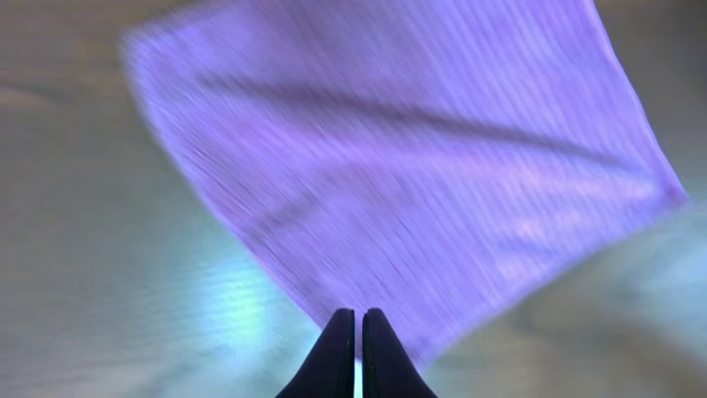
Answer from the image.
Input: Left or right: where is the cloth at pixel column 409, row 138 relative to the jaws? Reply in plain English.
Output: To reach the cloth at pixel column 409, row 138, the hand has to go right.
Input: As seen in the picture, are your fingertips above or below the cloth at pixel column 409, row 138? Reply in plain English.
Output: The fingertips appear below the cloth at pixel column 409, row 138 in the picture.
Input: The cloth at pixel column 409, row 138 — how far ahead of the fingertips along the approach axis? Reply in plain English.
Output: The forward distance from the fingertips along the tool axis to the cloth at pixel column 409, row 138 is 17.0 cm.
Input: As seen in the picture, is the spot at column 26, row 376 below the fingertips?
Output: Yes.
